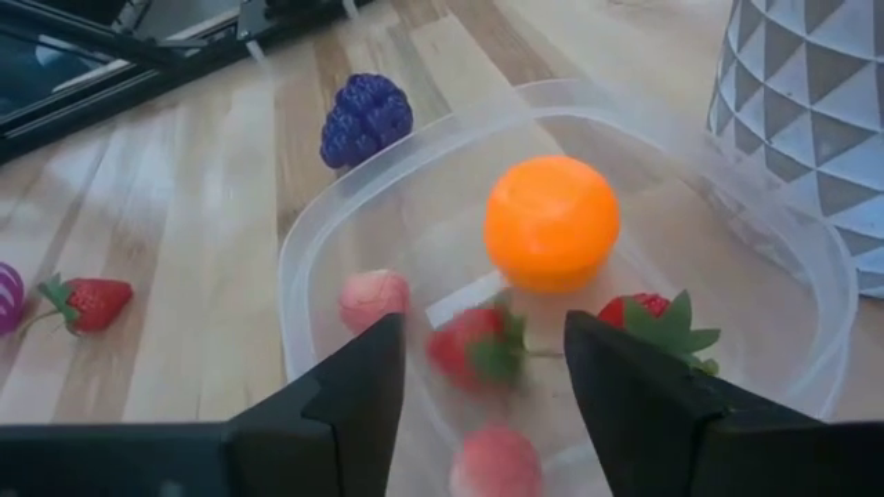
**Question:** From what you can see on screen, is the orange ball at (554, 213) up or down from the pink ball at (376, 291)?
(1) down
(2) up
**Answer:** 2

**Question:** Going sideways, which direction moves the gripper toward the red toy strawberry at (90, 298): right or left?
(1) left
(2) right
**Answer:** 1

**Question:** On which side of the pink ball at (376, 291) does the gripper appear in the picture, right or left?
(1) left
(2) right
**Answer:** 2

